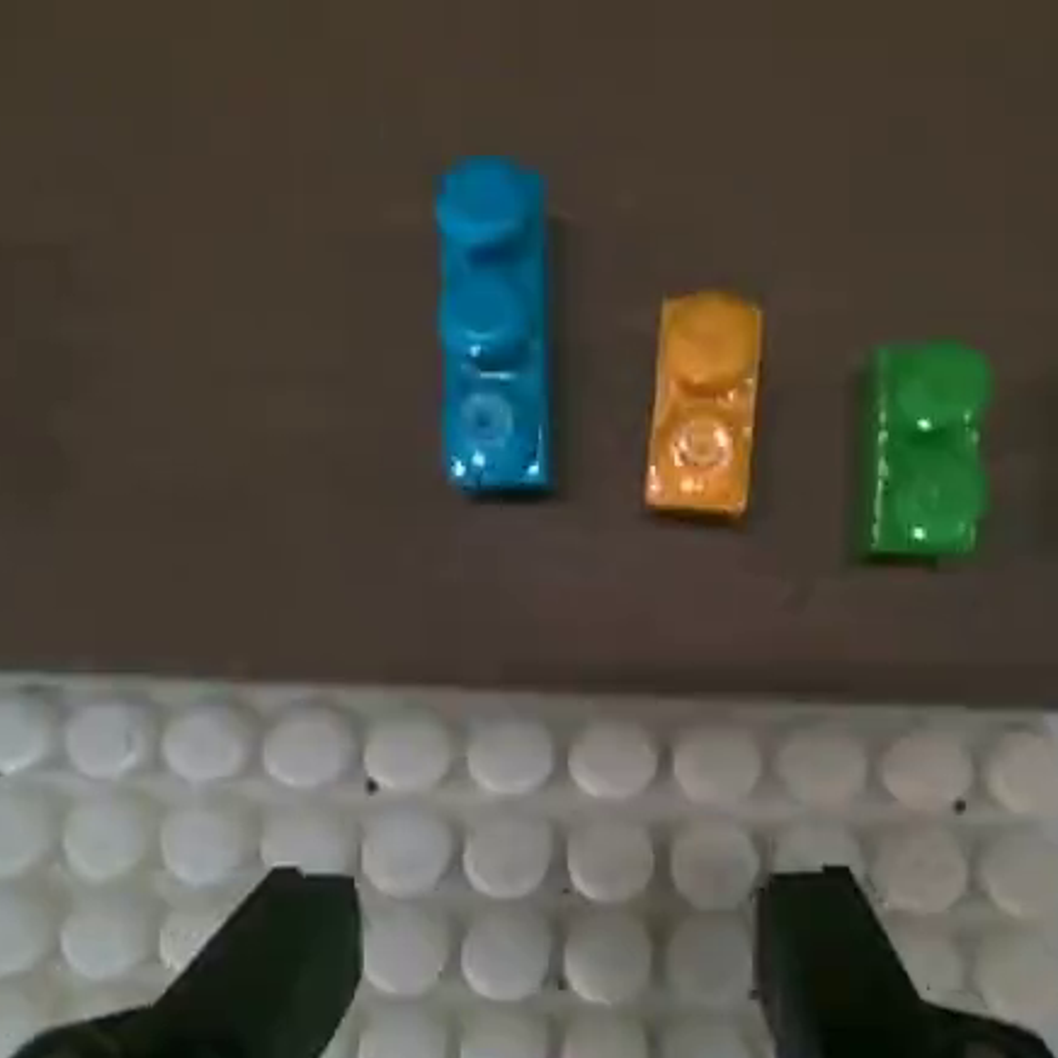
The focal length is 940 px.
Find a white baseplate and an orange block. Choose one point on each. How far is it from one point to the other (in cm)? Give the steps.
White baseplate: pixel (569, 828), depth ~ 28.8 cm
Orange block: pixel (704, 406), depth ~ 27.2 cm
Offset across the image ~ 13.3 cm
Depth offset = 28.8 - 27.2 = 1.6 cm
Distance = sqrt(offset across the image**2 + depth offset**2) = sqrt(13.3**2 + 1.6**2) = 13.4 cm
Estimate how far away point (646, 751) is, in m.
0.28
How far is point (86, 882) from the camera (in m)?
0.29
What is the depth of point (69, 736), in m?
0.29
